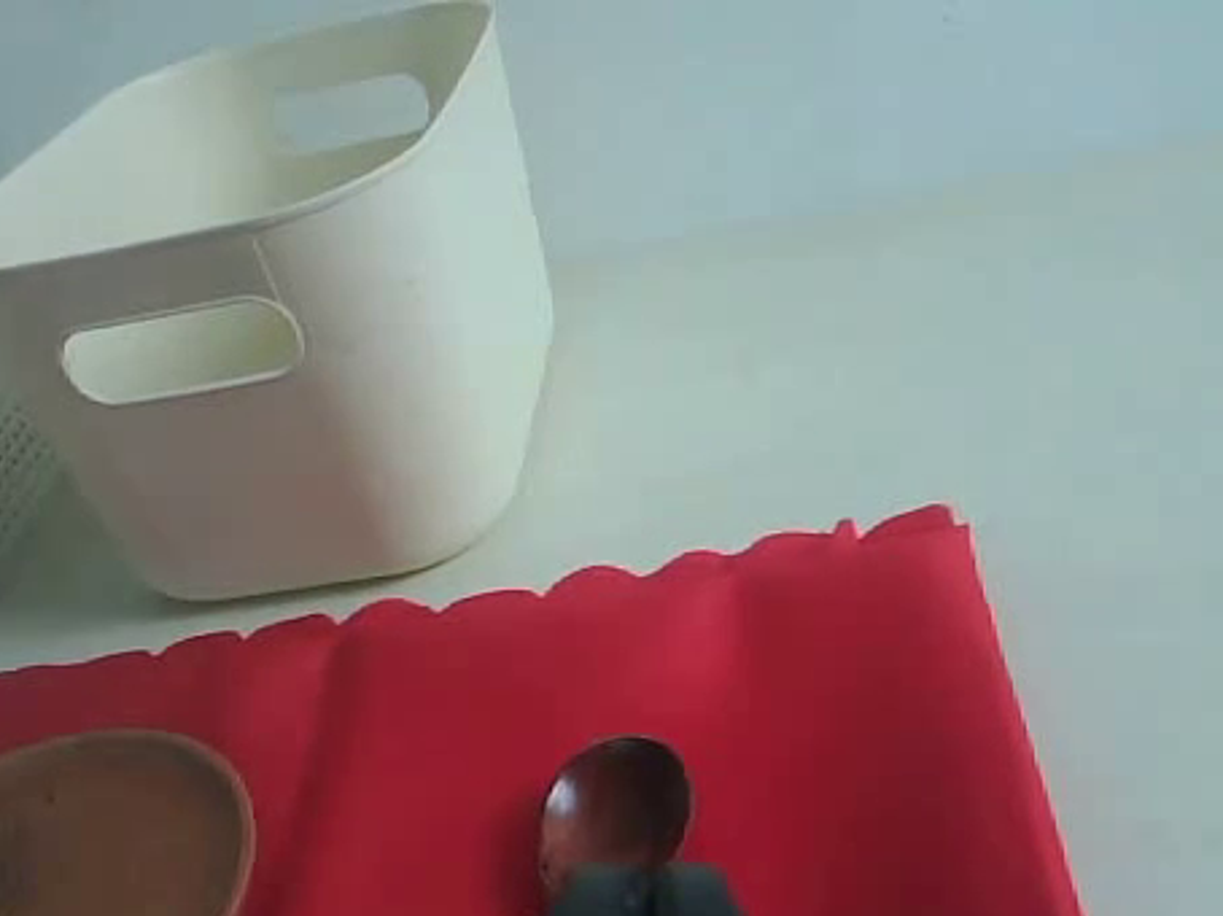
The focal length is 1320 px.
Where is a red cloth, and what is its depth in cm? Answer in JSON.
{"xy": [822, 674], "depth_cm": 38.3}
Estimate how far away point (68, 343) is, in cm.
42.6
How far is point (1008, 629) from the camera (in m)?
0.39
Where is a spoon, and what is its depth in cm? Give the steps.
Position in the image: (620, 796)
Opposite edges: (543, 831), (687, 786)
Apparent size = sqrt((687 - 543)^2 + (831 - 786)^2) = 151 px
Actual size: about 4.0 cm
Depth = focal length * actual size / apparent size = 1320 * 4.0 / 151 = 35.0 cm
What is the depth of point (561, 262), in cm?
69.1
